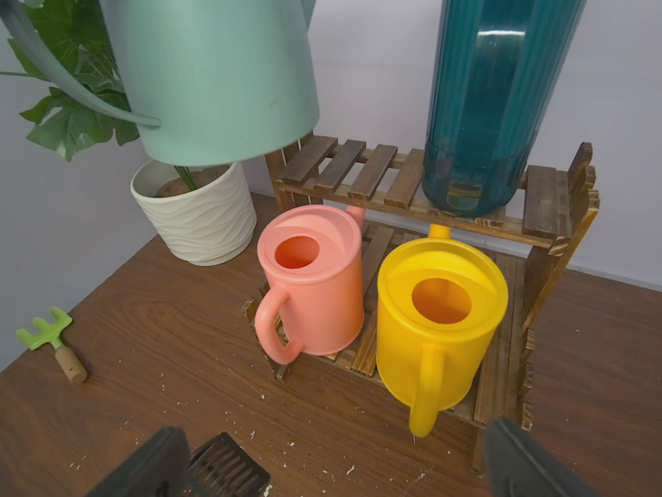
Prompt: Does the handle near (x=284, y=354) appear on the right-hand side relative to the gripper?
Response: no

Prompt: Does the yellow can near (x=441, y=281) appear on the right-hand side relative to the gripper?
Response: yes

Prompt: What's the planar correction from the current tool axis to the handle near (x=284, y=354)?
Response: left by 4.1cm; down by 11.8cm

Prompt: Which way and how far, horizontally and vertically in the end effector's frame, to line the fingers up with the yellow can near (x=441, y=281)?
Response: right by 8.6cm; down by 2.9cm

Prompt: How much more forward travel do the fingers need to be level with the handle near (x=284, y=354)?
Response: approximately 16.6cm

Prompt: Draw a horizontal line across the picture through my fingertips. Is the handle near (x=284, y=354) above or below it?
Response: above

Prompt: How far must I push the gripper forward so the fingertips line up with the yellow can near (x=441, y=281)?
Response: approximately 14.4cm

